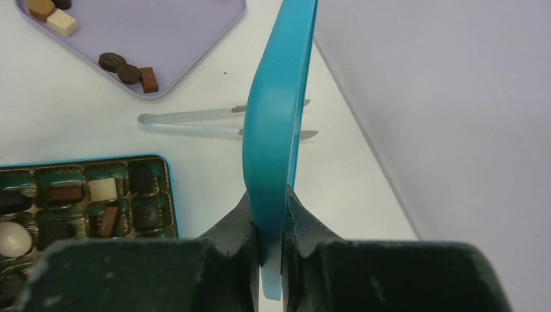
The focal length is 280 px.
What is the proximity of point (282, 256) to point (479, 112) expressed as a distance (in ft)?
1.611

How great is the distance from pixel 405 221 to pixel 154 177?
50.1cm

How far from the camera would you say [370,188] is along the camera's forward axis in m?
0.568

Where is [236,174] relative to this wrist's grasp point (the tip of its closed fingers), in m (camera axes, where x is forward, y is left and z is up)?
(0.291, 0.057, -0.011)

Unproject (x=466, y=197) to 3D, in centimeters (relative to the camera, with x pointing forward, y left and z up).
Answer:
(51.2, -35.4, -7.4)

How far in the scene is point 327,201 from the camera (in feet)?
1.665

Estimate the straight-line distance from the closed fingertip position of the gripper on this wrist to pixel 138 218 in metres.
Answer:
0.245

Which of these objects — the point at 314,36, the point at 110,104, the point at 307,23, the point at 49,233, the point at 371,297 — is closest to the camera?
the point at 371,297

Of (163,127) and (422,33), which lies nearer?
(163,127)

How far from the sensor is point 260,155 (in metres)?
0.072

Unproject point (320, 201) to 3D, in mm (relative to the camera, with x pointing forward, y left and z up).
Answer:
(500, -83, -78)

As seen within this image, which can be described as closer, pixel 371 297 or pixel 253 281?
pixel 371 297

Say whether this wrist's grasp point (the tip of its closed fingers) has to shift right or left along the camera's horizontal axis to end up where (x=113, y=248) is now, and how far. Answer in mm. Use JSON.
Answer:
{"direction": "left", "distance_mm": 18}

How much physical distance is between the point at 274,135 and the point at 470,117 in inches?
20.20

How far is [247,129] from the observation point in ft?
0.234

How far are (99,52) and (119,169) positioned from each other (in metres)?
0.186

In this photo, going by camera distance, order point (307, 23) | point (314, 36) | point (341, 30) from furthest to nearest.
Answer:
point (314, 36), point (341, 30), point (307, 23)

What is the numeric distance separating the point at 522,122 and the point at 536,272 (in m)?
0.262

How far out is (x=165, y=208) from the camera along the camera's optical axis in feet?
1.096

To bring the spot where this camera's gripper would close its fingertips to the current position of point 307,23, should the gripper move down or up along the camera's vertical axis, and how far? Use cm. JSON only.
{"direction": "up", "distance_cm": 5.7}

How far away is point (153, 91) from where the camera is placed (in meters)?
0.410

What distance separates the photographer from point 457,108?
0.473 meters

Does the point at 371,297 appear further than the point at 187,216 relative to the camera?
No

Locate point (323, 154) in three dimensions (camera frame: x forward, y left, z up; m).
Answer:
(0.536, -0.094, 0.005)

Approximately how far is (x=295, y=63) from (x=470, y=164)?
1.752 ft

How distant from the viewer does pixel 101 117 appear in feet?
1.229

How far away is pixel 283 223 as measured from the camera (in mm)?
90
